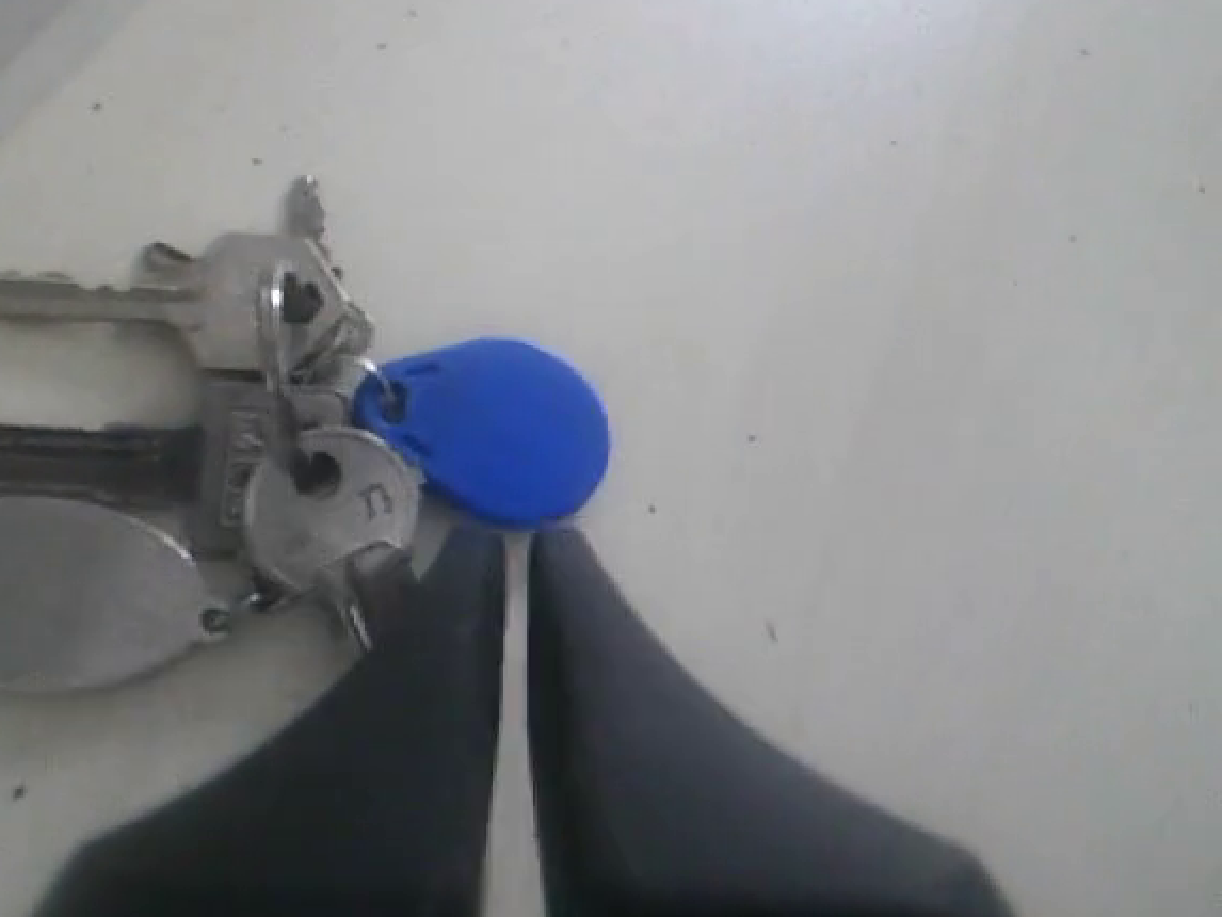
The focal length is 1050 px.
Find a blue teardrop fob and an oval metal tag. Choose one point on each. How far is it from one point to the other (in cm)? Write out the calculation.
Blue teardrop fob: at (493, 433), depth ≈ 15.6 cm
Oval metal tag: at (39, 589), depth ≈ 13.6 cm
Offset in the image plane ≈ 6.1 cm
Depth offset = 15.6 - 13.6 = 2.0 cm
Straight-line distance = sqrt(offset in the image plane^2 + depth offset^2) = sqrt(6.1^2 + 2.0^2) = 6.4 cm
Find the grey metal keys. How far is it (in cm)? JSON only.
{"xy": [282, 472], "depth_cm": 14.3}
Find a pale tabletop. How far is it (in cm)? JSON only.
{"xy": [881, 222], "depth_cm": 19.4}
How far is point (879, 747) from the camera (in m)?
0.155
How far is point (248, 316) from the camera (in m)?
0.153
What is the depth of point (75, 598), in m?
0.137
